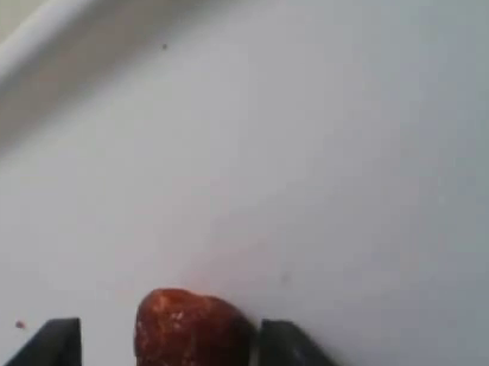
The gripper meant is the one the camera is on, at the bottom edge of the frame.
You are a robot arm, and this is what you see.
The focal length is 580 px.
On the wrist cam picture, the white tray located at 299,135 is away from where the fingers aim, vertically, by 0.046m up.
In the end effector's own frame, reaching the reddish-brown date located at 194,339 takes a move of 0.003m right, 0.006m up and 0.001m back.
From the look of it, the white tray located at 299,135 is 0.107m from the camera.
With the gripper as reference, the white tray located at 299,135 sits to the right.
